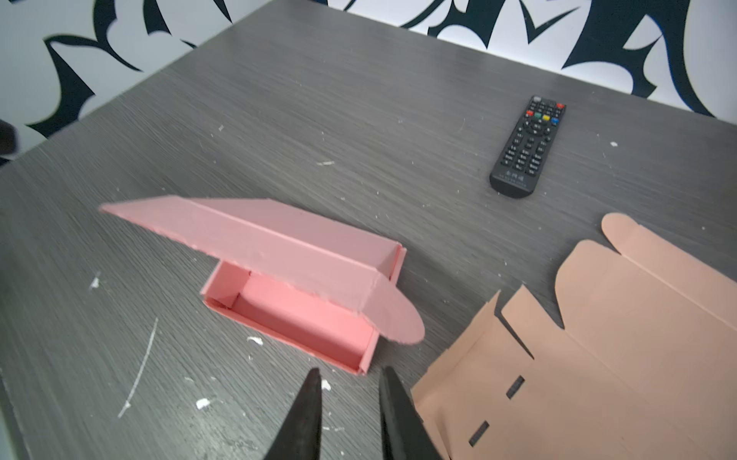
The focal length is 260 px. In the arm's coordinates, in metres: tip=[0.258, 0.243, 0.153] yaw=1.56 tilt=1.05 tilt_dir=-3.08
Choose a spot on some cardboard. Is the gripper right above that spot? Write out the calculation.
Cardboard: pixel (628, 390)
Spot straight below the gripper: (370, 396)
Offset right in the picture ≈ 0.199 m
Offset up in the picture ≈ 0.003 m
Picture right, in the arm's axes = (cos(yaw), sin(yaw)) = (cos(1.56), sin(1.56)) = (0.011, 1.000)
Picture up, in the arm's axes = (-sin(yaw), cos(yaw)) = (-1.000, 0.011)
Move = offset right × picture right + offset up × picture up = 0.199 × (0.011, 1.000) + 0.003 × (-1.000, 0.011) = (-0.001, 0.199) m
Target = tip + move = (0.258, 0.243) + (-0.001, 0.199) = (0.257, 0.442) m
Distance to move = √((-0.001)² + 0.199²) = 0.199 m
Lined up (within 0.02 m)? 0.199 ≥ 0.02, so no
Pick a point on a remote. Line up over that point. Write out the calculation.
Remote: pixel (518, 168)
Spot straight below the gripper: (370, 396)
Offset right in the picture ≈ 0.171 m
Offset up in the picture ≈ 0.198 m
Picture right, in the arm's axes = (cos(yaw), sin(yaw)) = (cos(1.56), sin(1.56)) = (0.011, 1.000)
Picture up, in the arm's axes = (-sin(yaw), cos(yaw)) = (-1.000, 0.011)
Move = offset right × picture right + offset up × picture up = 0.171 × (0.011, 1.000) + 0.198 × (-1.000, 0.011) = (-0.196, 0.173) m
Target = tip + move = (0.258, 0.243) + (-0.196, 0.173) = (0.062, 0.416) m
Distance to move = √((-0.196)² + 0.173²) = 0.261 m
Lined up to begin with (within 0.02 m)? 0.261 ≥ 0.02, so no
